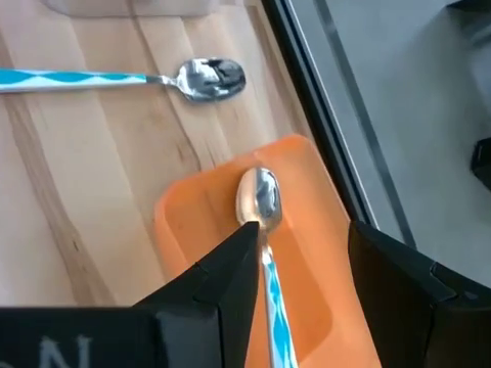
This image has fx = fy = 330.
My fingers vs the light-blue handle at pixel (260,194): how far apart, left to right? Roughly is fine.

0.03 meters left.

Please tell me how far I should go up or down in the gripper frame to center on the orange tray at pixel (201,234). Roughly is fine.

0.08 meters down.

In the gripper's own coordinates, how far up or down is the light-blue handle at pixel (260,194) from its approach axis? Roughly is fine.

0.05 meters down.

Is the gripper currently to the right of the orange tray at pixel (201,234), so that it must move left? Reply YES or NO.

YES.

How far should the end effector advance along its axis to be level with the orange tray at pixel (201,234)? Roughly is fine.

0.13 meters.

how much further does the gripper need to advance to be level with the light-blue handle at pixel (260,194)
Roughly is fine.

0.15 meters.

